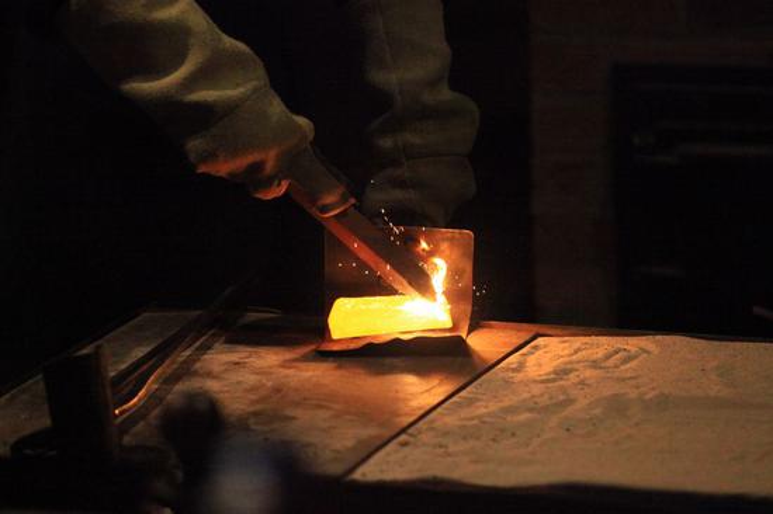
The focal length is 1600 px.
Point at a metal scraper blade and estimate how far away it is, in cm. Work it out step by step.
Position in the image: (373, 285)
Endpoints: (325, 291), (471, 273)
Size in the image = √((471 - 325)² + (291 - 273)²) = 147 px
Actual size ≈ 20.3 cm
Distance from the camera = focal length × actual size / size in the image = 1600 × 20.3 / 147 = 221.0 cm
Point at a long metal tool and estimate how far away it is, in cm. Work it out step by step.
Position in the image: (357, 229)
Endpoints: (294, 169), (432, 298)
Size in the image = √((432 - 294)² + (298 - 169)²) = 189 px
Actual size ≈ 25.3 cm
Distance from the camera = focal length × actual size / size in the image = 1600 × 25.3 / 189 = 214.2 cm
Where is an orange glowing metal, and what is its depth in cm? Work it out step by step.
Position in the image: (394, 309)
Endpoints: (329, 327), (444, 295)
Size in the image = √((444 - 329)² + (327 - 295)²) = 119 px
Actual size ≈ 16.3 cm
Distance from the camera = focal length × actual size / size in the image = 1600 × 16.3 / 119 = 219.2 cm
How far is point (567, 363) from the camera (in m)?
2.090
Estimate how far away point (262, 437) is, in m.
1.818
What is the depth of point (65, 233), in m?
2.598
